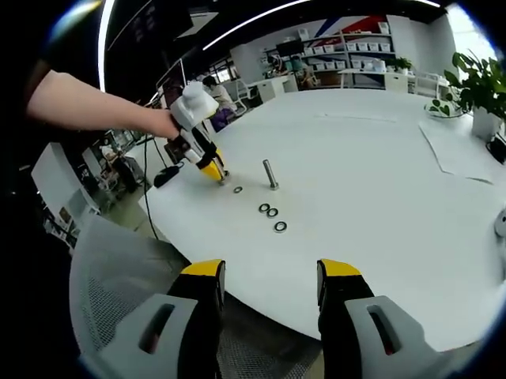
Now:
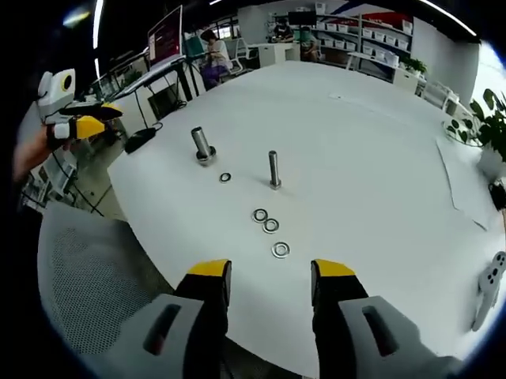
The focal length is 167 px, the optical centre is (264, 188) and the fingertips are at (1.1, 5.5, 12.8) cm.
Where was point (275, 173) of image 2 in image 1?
[271, 176]
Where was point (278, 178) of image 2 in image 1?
[275, 181]
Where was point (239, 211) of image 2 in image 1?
[248, 212]
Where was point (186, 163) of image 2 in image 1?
[205, 186]
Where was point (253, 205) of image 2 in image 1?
[258, 203]
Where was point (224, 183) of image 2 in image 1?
[237, 194]
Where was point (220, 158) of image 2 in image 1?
[233, 177]
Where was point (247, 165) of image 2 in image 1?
[254, 177]
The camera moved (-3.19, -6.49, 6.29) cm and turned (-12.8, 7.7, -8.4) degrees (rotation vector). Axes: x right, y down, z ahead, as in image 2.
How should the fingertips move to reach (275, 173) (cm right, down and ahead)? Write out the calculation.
Same point in image 1: (271, 176)
Lens distortion: small
With the camera's turn undone = (271, 176) rotated by (12.8, -7.7, 8.4) degrees = (253, 137)
Shift in y = 137 - 173 = -36 px
Pixels from centre = 137 - 188 = -51 px
Depth = (focal length · move down - pixels from centre · move ahead) / shift = (167 · (-6.49) - (-51) · 6.29) / (-36) = (-1083.83 - (-320.79)) / (-36) = -763.04 / (-36) = 21.2 cm
Right of the camera = (x - centre x) · depth / focal length = (275 - 264) · 21.2 / 167 = 1.4 cm
Down from the camera = (y - centre y) · depth / focal length = (173 - 188) · 21.2 / 167 = -1.9 cm
Offset = (right, down, depth) - fingertips = (1.4, -1.9, 21.2) - (1.1, 5.5, 12.8) = (0.3, -7.4, 8.4) cm
Between the fingers? no
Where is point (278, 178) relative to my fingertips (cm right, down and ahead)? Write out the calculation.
Same point in image 1: (275, 181)
Lens distortion: small
With the camera's turn undone = (275, 181) rotated by (12.8, -7.7, 8.4) degrees = (256, 143)
Shift in y = 143 - 178 = -35 px
Pixels from centre = 143 - 188 = -45 px
Depth = (focal length · move down - pixels from centre · move ahead) / shift = (167 · (-6.49) - (-45) · 6.29) / (-35) = (-1083.83 - (-283.05)) / (-35) = -800.78 / (-35) = 22.9 cm
Right of the camera = (x - centre x) · depth / focal length = (278 - 264) · 22.9 / 167 = 1.9 cm
Down from the camera = (y - centre y) · depth / focal length = (178 - 188) · 22.9 / 167 = -1.4 cm
Offset = (right, down, depth) - fingertips = (1.9, -1.4, 22.9) - (1.1, 5.5, 12.8) = (0.8, -6.9, 10.1) cm
Between the fingers? no
